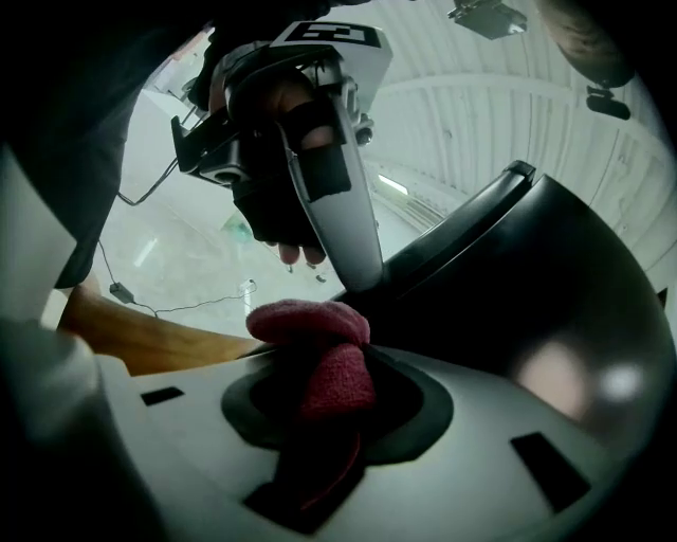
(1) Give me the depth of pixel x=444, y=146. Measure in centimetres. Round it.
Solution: 176
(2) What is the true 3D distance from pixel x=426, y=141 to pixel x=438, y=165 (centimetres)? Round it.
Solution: 46
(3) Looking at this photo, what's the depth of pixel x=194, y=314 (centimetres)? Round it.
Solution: 84
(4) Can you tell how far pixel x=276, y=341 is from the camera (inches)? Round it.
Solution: 4
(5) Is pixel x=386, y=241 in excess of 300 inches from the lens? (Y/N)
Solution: N
